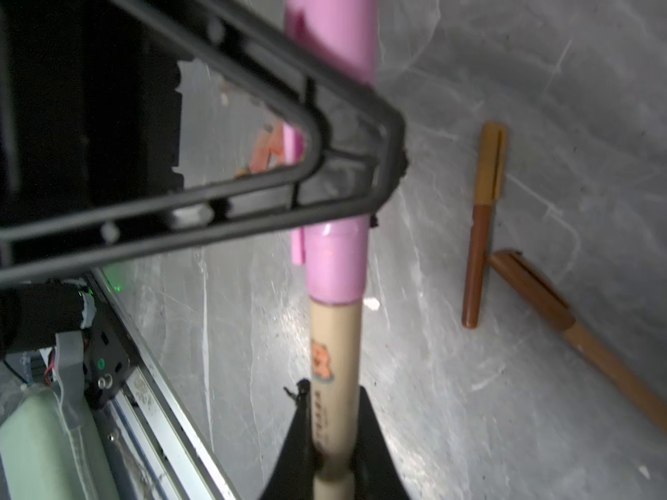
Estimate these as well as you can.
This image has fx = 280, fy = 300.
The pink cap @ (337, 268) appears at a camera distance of 57mm.
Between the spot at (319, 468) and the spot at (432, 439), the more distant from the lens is the spot at (432, 439).
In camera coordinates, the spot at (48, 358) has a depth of 300mm.
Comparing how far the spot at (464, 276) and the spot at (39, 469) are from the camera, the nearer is the spot at (464, 276).
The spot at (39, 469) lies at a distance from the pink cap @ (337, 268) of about 366mm.
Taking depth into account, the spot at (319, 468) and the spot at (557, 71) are 267mm apart.
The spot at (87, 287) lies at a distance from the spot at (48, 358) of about 75mm.
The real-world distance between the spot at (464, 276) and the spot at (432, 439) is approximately 110mm.
